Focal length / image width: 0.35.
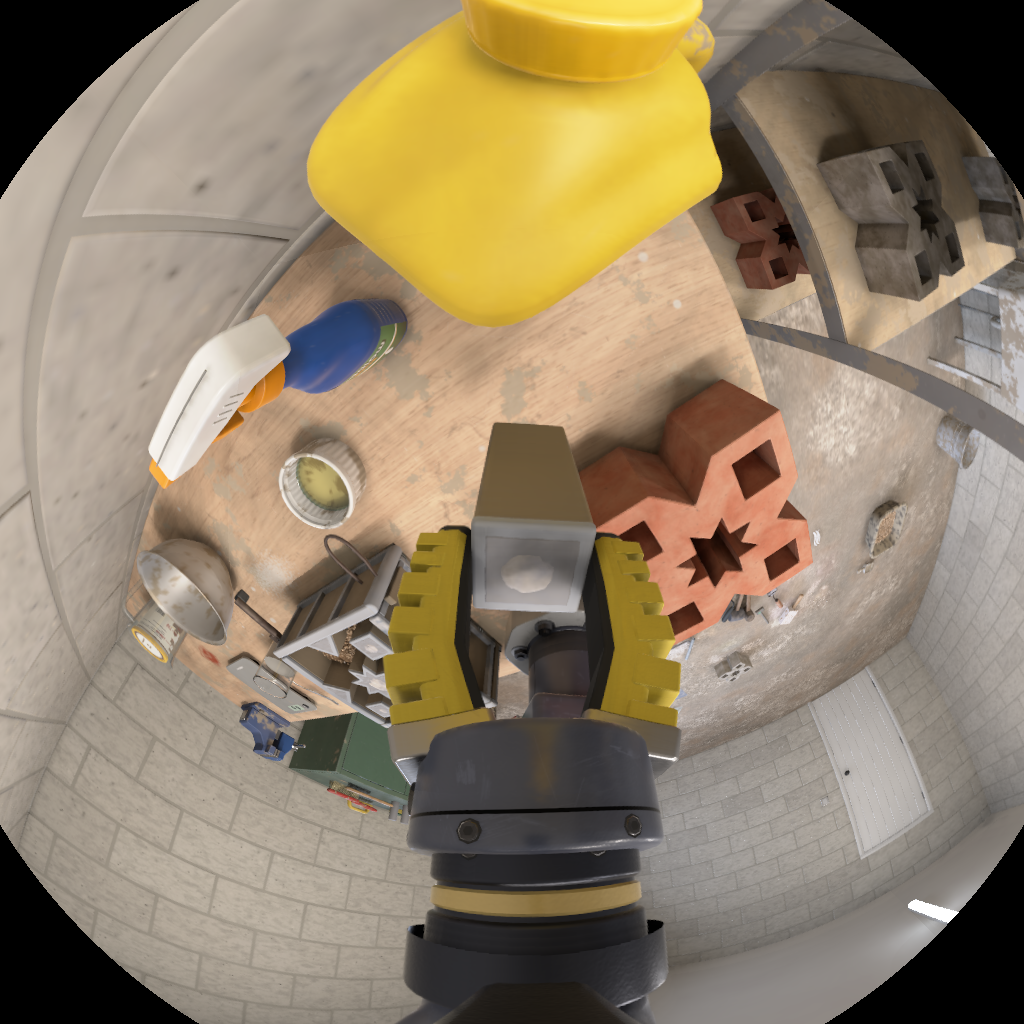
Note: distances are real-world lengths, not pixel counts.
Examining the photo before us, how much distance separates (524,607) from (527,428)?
97 mm

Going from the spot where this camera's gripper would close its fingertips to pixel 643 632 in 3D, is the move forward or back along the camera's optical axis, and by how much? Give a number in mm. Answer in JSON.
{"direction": "back", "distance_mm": 34}

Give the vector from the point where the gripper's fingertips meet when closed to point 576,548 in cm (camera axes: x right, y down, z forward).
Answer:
(1.5, -1.1, -0.5)

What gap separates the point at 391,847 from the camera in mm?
1312

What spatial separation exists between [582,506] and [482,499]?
0.034 m

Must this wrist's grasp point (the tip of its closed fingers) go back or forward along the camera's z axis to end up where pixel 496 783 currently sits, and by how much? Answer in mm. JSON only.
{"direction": "back", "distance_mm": 76}

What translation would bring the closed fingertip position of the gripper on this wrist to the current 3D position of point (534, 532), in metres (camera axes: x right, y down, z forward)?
(0.001, -0.017, -0.008)

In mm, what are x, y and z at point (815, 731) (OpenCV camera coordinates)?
(3295, 2383, 2412)

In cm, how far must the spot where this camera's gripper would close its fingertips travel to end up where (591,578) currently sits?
2.1

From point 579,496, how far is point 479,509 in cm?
3.7

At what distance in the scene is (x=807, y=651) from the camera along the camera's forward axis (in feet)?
6.808

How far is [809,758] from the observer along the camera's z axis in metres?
2.245

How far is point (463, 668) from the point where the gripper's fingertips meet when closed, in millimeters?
47

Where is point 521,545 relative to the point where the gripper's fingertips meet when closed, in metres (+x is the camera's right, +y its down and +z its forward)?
(-0.003, -0.012, -0.005)

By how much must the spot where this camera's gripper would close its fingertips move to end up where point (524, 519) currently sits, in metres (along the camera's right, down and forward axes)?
(-0.002, -0.021, -0.006)

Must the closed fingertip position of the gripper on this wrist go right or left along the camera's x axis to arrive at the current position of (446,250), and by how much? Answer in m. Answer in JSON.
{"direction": "left", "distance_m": 0.025}

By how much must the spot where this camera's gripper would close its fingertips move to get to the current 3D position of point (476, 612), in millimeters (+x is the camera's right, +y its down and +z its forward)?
(-55, 114, 359)

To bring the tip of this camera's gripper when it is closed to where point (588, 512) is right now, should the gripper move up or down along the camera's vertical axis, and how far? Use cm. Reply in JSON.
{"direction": "up", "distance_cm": 2.3}

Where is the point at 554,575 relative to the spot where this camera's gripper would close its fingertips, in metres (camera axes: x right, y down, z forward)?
(0.008, -0.001, 0.001)

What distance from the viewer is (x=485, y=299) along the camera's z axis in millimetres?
95
